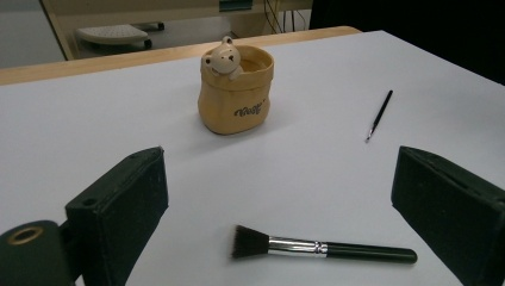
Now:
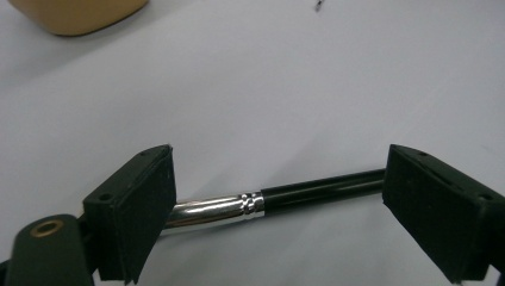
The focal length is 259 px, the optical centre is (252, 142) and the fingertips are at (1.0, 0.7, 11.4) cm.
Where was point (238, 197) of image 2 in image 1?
[313, 242]
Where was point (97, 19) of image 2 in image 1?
[238, 128]
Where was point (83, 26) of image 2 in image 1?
[228, 130]
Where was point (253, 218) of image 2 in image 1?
[318, 257]
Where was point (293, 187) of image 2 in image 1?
[344, 245]
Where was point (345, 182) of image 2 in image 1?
[377, 250]
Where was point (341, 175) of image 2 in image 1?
[374, 245]
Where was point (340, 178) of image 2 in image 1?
[374, 246]
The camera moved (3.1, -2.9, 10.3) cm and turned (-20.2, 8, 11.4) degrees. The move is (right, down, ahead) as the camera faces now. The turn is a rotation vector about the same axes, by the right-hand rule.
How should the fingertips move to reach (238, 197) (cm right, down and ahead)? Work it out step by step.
Same point in image 1: (313, 242)
Lens distortion: small
Without the rotation = (313, 242) rotated by (20.2, -8, -11.4) degrees = (281, 136)
Shift in y = 136 − 197 = -61 px
Pixels from centre = 136 − 142 = -6 px
Depth = (focal length × move down − pixels from centre × move ahead) ÷ shift = (259 × (-2.9) − (-6) × 10.3) ÷ (-61) = (-751.1 − (-61.8)) ÷ (-61) = -689.3 ÷ (-61) = 11.3 cm
Right of the camera = (x − centre x) × depth ÷ focal length = (238 − 252) × 11.3 ÷ 259 = -0.6 cm
Down from the camera = (y − centre y) × depth ÷ focal length = (197 − 142) × 11.3 ÷ 259 = 2.4 cm
Offset = (right, down, depth) − fingertips = (-0.6, 2.4, 11.3) − (1.0, 0.7, 11.4) = (-1.6, 1.7, -0.1) cm
Between the fingers? maybe
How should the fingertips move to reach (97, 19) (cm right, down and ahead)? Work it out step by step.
Same point in image 1: (238, 128)
Lens distortion: small
Without the rotation = (238, 128) rotated by (20.2, -8, -11.4) degrees = (186, 37)
Shift in x = 186 − 97 = 89 px
Pixels from centre = 186 − 252 = -66 px
Depth = (focal length × move right − pixels from centre × move ahead) ÷ shift = (259 × 3.1 − (-66) × 10.3) ÷ 89 = (802.9 − (-679.8)) ÷ 89 = 1482.7 ÷ 89 = 16.7 cm
Right of the camera ≈ -10.2 cm
Down from the camera ≈ -8.0 cm
Offset = (right, down, depth) − fingertips = (-10.2, -8.0, 16.7) − (1.0, 0.7, 11.4) = (-11.2, -8.7, 5.3) cm
Between the fingers? no
